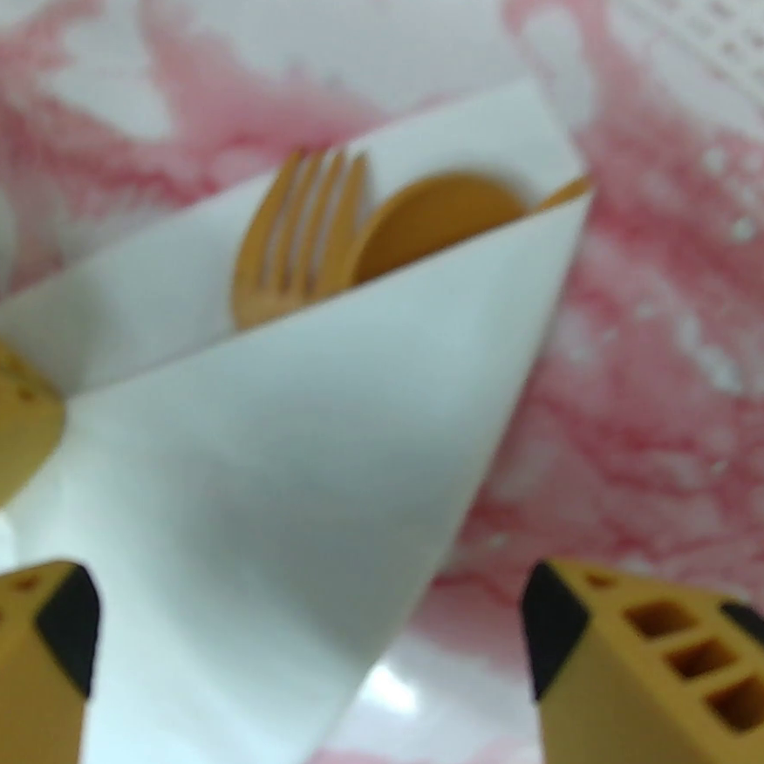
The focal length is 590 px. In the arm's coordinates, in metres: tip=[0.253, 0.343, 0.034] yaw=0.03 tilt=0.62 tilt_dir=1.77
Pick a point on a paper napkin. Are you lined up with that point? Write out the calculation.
Paper napkin: at (277, 464)
Spot straight below the gripper: (339, 561)
Error right in the image ≈ -0.013 m
Error up in the image ≈ 0.021 m
Image right, in the arm's axes = (cos(yaw), sin(yaw)) = (cos(0.03), sin(0.03)) = (1.000, 0.030)
Image up, in the arm's axes = (-sin(yaw), cos(yaw)) = (-0.030, 1.000)
Move = error right × image right + error up × image up = -0.013 × (1.000, 0.030) + 0.021 × (-0.030, 1.000) = (-0.014, 0.021) m
Goal = tip + move = (0.253, 0.343) + (-0.014, 0.021) = (0.239, 0.364) m
Distance to move = √((-0.014)² + 0.021²) = 0.025 m
Lined up (within 0.02 m)? 0.025 ≥ 0.02, so no
